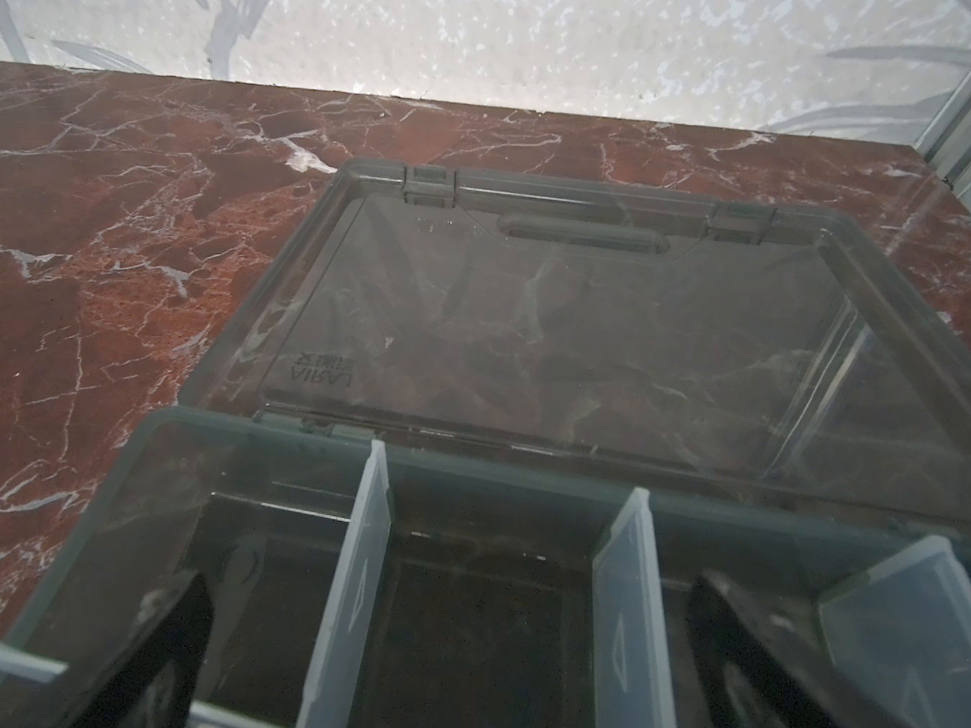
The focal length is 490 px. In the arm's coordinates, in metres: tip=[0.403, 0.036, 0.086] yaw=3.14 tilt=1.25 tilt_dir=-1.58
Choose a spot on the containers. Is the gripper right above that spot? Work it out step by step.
Containers: at (472, 637)
Going straight down, the gripper lands at: (444, 675)
Gap right in the picture ~ 0.008 m
Gap up in the picture ~ 0.009 m
Picture right, in the arm's axes = (cos(yaw), sin(yaw)) = (cos(3.14), sin(3.14)) = (-1.000, 0.002)
Picture up, in the arm's axes = (-sin(yaw), cos(yaw)) = (-0.002, -1.000)
Move = gap right * picture right + gap up * picture up = 0.008 * (-1.000, 0.002) + 0.009 * (-0.002, -1.000) = (-0.008, -0.009) m
Goal = tip + move = (0.403, 0.036) + (-0.008, -0.009) = (0.395, 0.027) m
Length of the move = sqrt((-0.008)**2 + (-0.009)**2) = 0.012 m
Lined up (within 0.02 m)? 0.012 < 0.02, so yes
